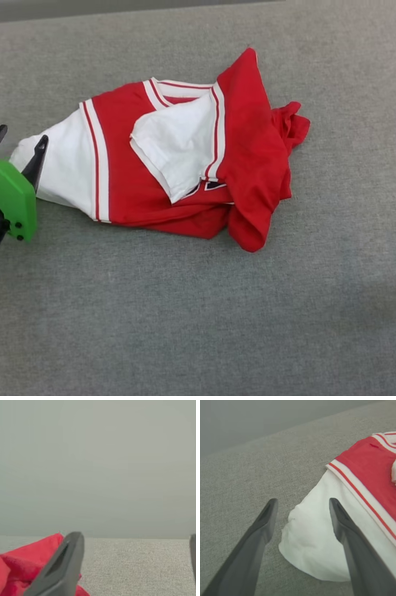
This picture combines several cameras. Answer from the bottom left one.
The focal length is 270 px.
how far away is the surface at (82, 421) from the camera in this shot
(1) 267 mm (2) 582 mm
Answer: (2) 582 mm
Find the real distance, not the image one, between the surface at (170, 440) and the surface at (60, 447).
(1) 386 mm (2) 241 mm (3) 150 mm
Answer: (2) 241 mm
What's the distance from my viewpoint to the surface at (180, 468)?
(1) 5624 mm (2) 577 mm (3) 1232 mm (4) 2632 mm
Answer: (2) 577 mm
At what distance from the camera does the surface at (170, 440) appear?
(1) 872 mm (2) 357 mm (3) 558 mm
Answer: (3) 558 mm
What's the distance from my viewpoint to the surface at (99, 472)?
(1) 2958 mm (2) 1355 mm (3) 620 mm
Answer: (3) 620 mm
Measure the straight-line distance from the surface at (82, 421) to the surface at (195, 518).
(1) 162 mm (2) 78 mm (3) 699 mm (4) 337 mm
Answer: (4) 337 mm
